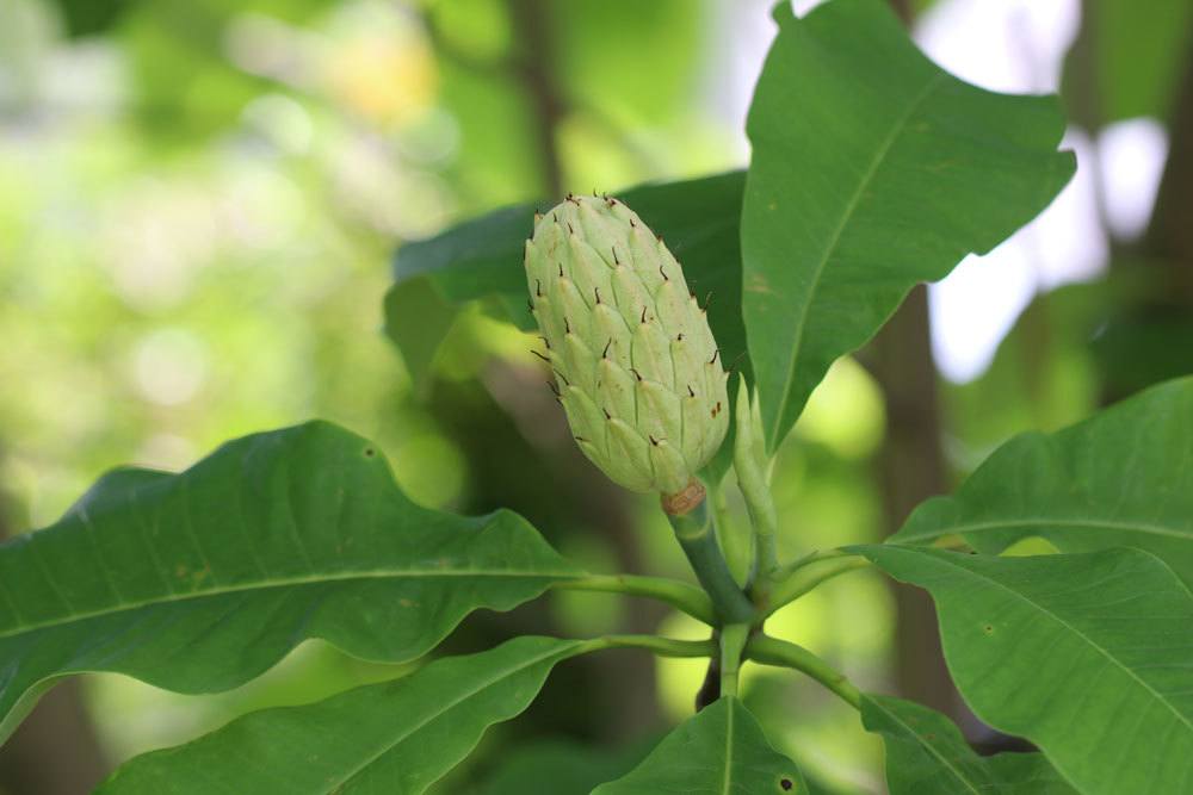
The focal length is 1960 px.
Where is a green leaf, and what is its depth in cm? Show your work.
Location: (505, 275)
Opposite edges: (390, 290), (737, 240)
Apparent span = √((737 − 390)² + (290 − 240)²) = 351 px
Real span ≈ 10.0 cm
Depth = focal length × real span ÷ apparent span = 1960 × 10.0 ÷ 351 = 55.8 cm
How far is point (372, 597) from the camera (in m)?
0.486
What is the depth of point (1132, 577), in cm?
43.1
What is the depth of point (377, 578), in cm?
49.2
